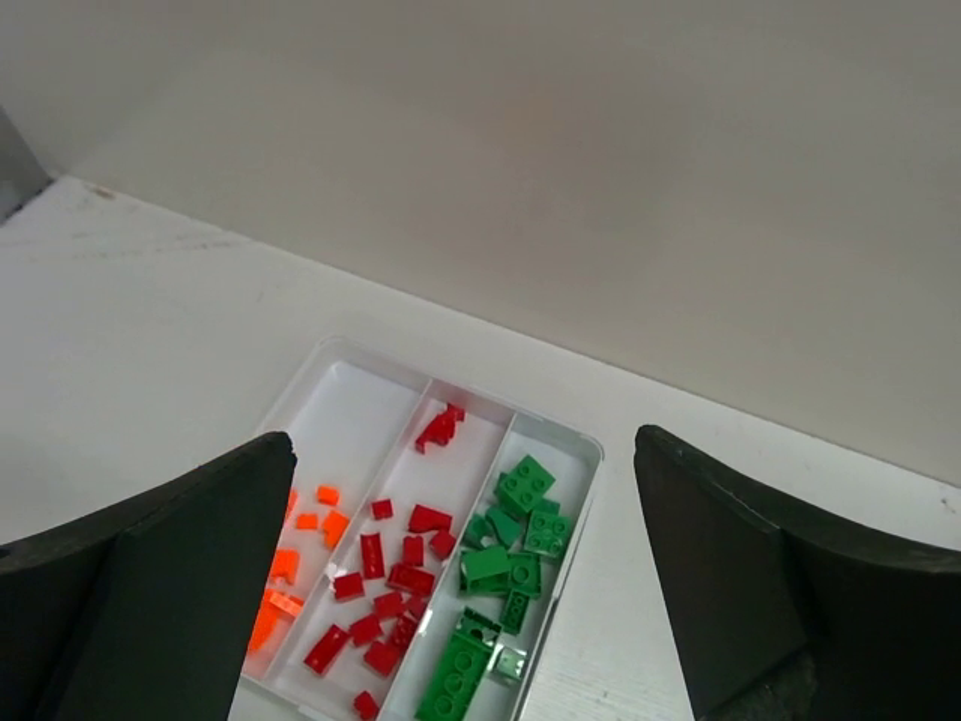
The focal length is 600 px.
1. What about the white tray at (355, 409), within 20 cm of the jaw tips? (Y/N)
N
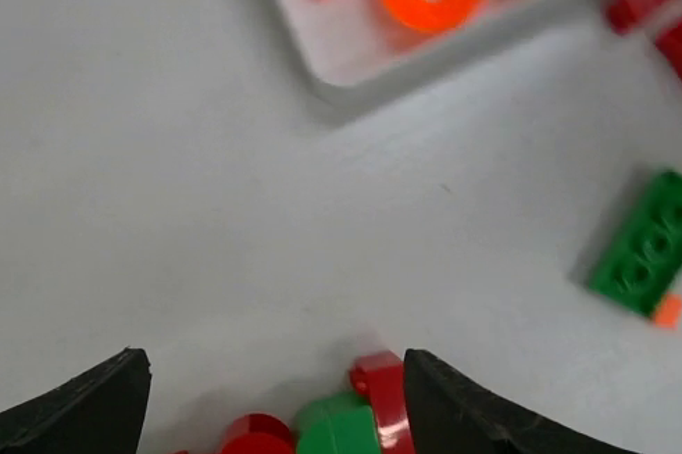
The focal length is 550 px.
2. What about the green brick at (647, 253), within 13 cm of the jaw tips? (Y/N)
N
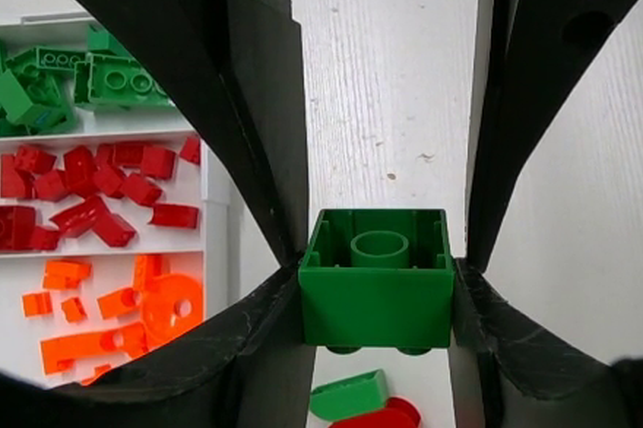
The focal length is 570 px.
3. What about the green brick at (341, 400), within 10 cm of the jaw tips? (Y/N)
N
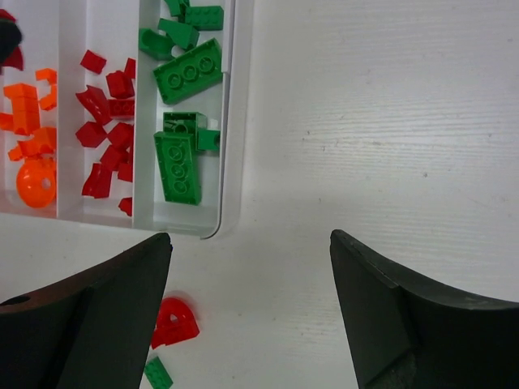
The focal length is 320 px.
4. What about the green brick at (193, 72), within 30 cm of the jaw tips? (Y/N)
Y
